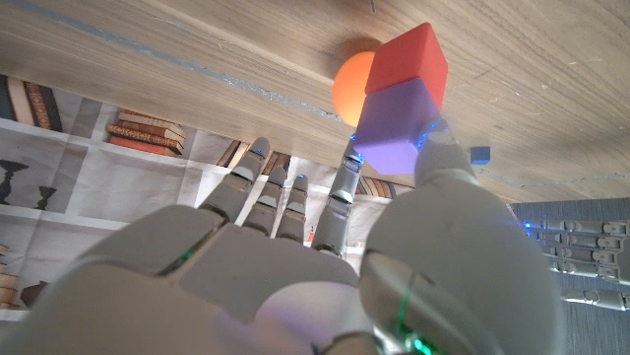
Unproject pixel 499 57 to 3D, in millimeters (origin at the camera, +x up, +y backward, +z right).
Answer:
(122, -228, 187)

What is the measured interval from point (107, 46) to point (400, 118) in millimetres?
392

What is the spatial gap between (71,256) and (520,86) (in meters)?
0.778

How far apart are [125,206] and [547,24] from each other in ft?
2.264

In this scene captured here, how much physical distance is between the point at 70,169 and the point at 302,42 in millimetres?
547

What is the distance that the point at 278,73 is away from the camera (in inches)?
11.76

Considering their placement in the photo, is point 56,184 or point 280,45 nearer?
point 280,45

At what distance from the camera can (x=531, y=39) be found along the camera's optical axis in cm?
20.6

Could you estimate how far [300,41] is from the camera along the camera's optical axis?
242mm

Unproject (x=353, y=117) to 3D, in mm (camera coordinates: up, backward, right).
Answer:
(68, -240, 38)

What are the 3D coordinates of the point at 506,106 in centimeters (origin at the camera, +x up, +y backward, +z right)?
(9.8, -30.0, 25.5)

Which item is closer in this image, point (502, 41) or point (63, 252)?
point (502, 41)

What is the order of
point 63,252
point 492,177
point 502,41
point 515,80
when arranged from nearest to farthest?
point 502,41
point 515,80
point 63,252
point 492,177

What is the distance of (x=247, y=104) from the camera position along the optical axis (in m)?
0.386

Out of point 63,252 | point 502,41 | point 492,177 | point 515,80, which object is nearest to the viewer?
point 502,41

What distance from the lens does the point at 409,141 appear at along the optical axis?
0.379 feet

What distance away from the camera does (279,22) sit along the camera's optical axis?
0.223 meters

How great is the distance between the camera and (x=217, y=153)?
0.542 m

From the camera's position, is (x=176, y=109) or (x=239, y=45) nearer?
(x=239, y=45)

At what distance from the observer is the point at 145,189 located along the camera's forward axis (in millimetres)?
483

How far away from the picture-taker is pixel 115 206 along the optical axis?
46.3cm

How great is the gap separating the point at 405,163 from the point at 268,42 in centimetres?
21.1

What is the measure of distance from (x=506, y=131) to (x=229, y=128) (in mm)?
525
